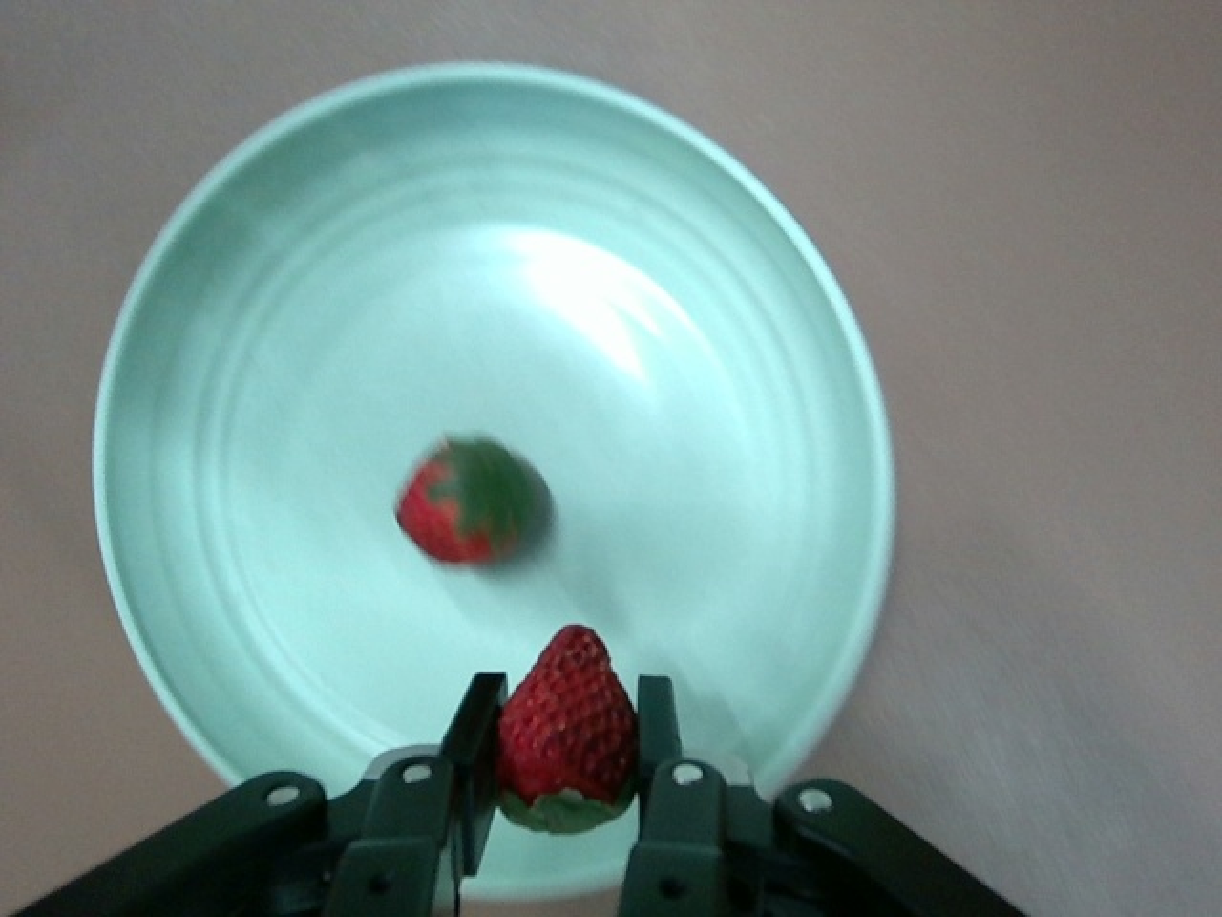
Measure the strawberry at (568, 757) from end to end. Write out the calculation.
True size: about 4.0 cm
Opposite edges: (568, 625), (568, 833)
Size in the image = 833 - 625 = 208 px
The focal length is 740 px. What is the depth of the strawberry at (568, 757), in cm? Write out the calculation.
Depth = focal length * true size / size in the image = 740 * 4.0 / 208 = 14.2 cm
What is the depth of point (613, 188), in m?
0.183
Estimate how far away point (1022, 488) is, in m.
0.183
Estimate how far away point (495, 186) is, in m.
0.188
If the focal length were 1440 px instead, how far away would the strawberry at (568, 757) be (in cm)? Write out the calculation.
Depth = focal length * true size / size in the image = 1440 * 4.0 / 208 = 27.7 cm
